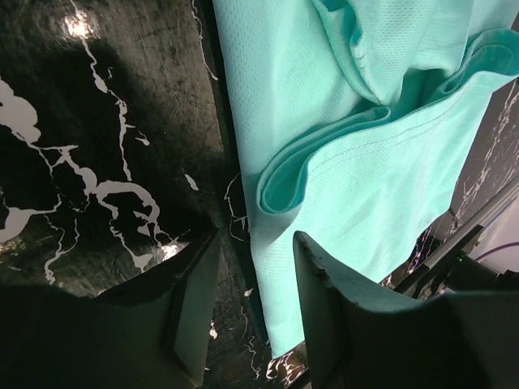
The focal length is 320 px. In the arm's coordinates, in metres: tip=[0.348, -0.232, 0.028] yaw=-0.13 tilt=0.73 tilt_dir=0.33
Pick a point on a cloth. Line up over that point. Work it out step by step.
Cloth: pixel (359, 97)
Where the gripper would land: (256, 238)
Gap right in the picture ≈ 0.070 m
Gap up in the picture ≈ 0.053 m
Picture right, in the arm's axes = (cos(yaw), sin(yaw)) = (cos(-0.13), sin(-0.13)) = (0.992, -0.130)
Picture up, in the arm's axes = (-sin(yaw), cos(yaw)) = (0.130, 0.992)
Move = gap right × picture right + gap up × picture up = 0.070 × (0.992, -0.130) + 0.053 × (0.130, 0.992) = (0.076, 0.043) m
New position = tip + move = (0.348, -0.232) + (0.076, 0.043) = (0.424, -0.189) m
Length of the move = √(0.076² + 0.043²) = 0.087 m
Lined up before moving (within 0.02 m)? 0.087 ≥ 0.02, so no
